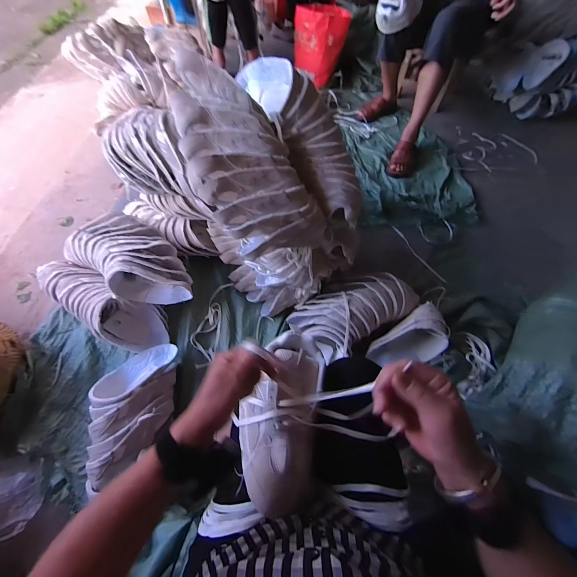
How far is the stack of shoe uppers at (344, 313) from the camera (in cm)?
86.2
